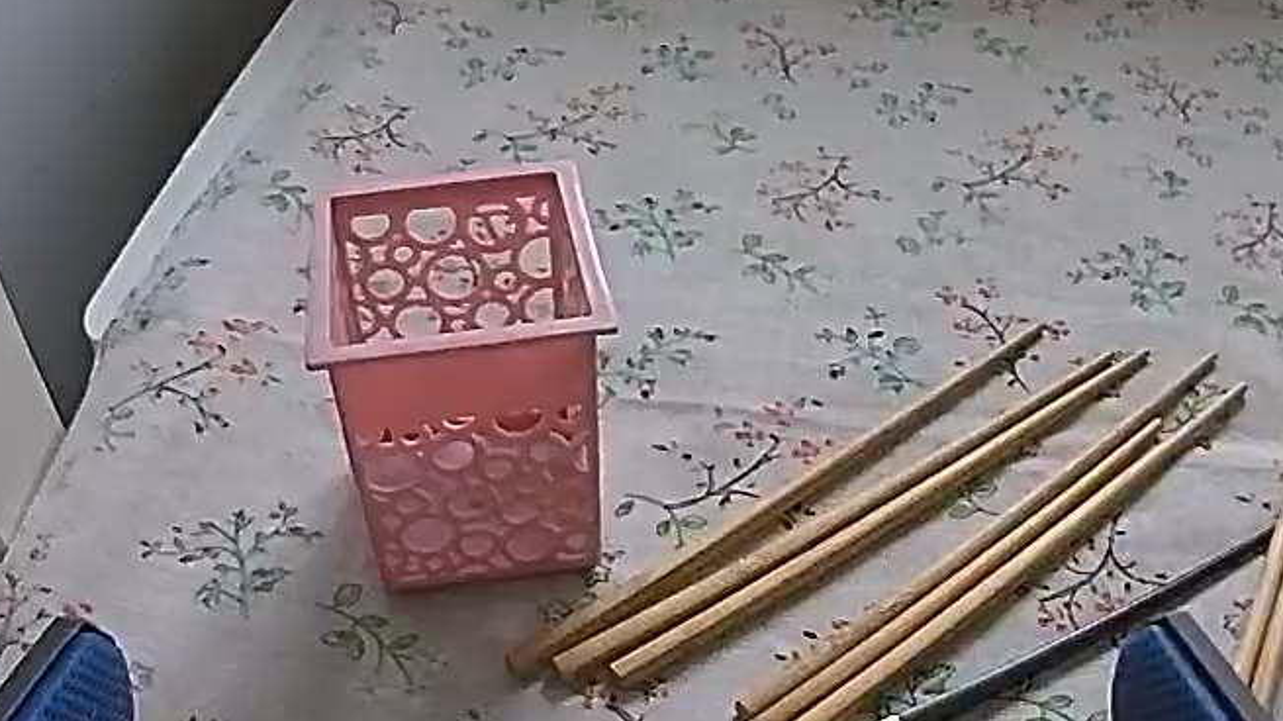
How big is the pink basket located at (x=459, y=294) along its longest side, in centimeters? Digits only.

12.0

